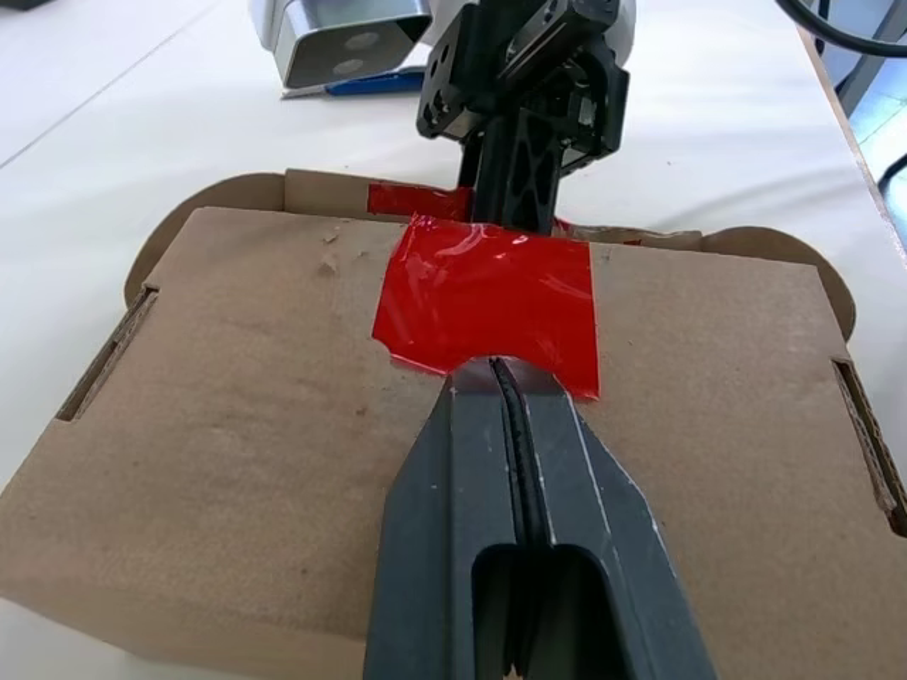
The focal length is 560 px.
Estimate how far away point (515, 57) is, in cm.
15.1
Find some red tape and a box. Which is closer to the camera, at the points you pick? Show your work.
Red tape: pixel (471, 291), depth ≈ 12.1 cm
Box: pixel (190, 516), depth ≈ 8.7 cm
Comparison: 8.7 < 12.1
Closer to the camera: box
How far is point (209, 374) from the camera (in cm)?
10.7
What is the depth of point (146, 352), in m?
0.111
